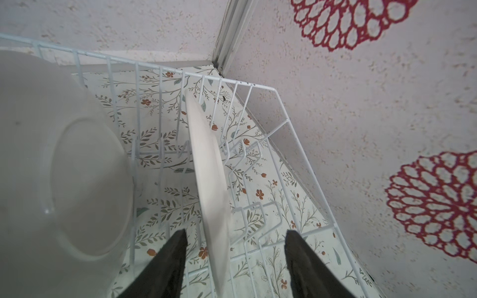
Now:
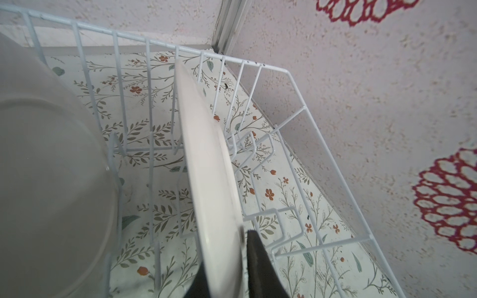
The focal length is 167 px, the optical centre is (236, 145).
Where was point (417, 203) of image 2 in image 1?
[389, 203]
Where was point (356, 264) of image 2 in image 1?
[336, 257]
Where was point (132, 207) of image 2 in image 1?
[143, 200]
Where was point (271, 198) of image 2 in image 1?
[261, 197]
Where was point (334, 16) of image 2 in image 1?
[316, 42]
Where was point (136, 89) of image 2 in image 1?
[146, 101]
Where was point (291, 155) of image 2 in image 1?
[281, 160]
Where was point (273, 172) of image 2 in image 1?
[263, 175]
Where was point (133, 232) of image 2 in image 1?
[143, 220]
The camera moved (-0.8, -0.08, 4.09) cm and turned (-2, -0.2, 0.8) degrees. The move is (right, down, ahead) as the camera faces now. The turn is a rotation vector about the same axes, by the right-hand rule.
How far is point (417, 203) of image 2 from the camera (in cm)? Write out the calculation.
Same point in image 1: (389, 203)
Lens distortion: small
Corrected for the turn = (389, 203) rotated by (2, 0.2, -0.8) degrees = (389, 195)
Disparity in x = 389 - 417 = -28 px
Pixels from centre = 389 - 236 = 153 px
Depth = (focal length * move right - pixels from centre * move ahead) / disparity = (167 * (-0.8) - 153 * 4.09) / (-28) = (-133.6 - 625.77) / (-28) = -759.37 / (-28) = 27.1 cm
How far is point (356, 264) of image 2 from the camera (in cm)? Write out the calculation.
Same point in image 1: (336, 257)
Lens distortion: small, but non-square pixels can throw off triangulation
Estimated depth: about 26.9 cm
